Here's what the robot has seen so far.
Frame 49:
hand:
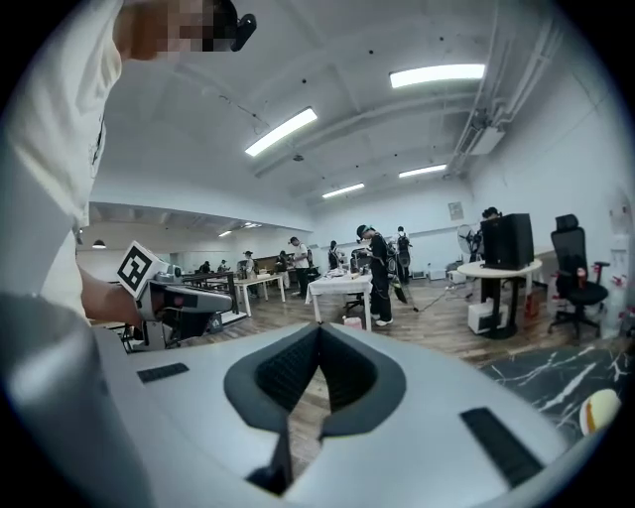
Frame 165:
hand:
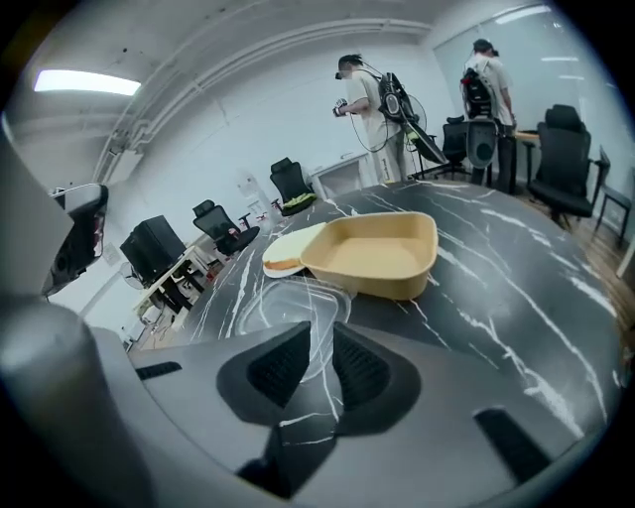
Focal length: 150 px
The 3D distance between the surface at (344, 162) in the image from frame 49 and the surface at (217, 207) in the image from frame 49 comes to 3.09 m.
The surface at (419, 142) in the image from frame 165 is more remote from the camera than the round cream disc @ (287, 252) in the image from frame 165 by 0.55 m.
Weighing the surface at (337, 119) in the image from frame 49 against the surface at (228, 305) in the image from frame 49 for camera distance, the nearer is the surface at (228, 305) in the image from frame 49.
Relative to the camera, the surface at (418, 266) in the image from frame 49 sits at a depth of 4.04 m.
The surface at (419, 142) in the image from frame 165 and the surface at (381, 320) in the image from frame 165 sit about 1.26 m from each other.
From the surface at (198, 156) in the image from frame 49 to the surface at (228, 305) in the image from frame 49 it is 3.62 m.
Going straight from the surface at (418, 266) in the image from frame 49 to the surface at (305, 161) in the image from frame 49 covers 4.31 m.
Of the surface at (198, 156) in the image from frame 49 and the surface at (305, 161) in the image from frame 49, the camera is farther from the surface at (305, 161) in the image from frame 49.
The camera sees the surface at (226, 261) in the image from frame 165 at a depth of 2.20 m.
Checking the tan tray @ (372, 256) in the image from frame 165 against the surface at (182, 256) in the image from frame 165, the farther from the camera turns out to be the surface at (182, 256) in the image from frame 165.
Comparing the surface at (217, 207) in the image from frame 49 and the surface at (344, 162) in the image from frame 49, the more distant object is the surface at (344, 162) in the image from frame 49.
